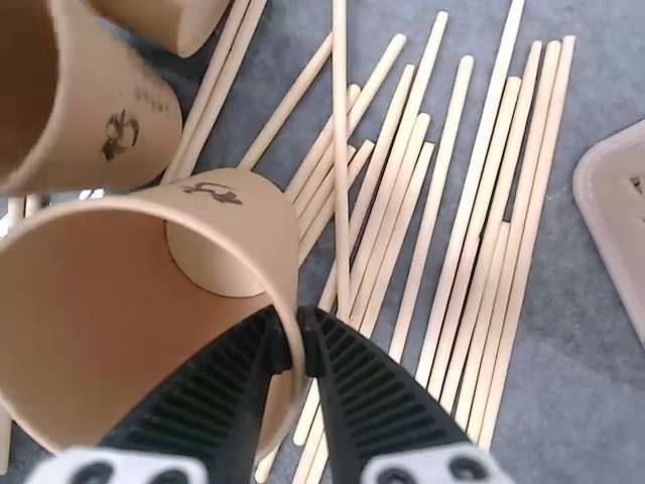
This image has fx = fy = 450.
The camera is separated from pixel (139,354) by 0.152 m.
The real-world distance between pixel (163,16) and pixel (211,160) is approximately 0.057 m.
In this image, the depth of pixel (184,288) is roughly 0.184 m.
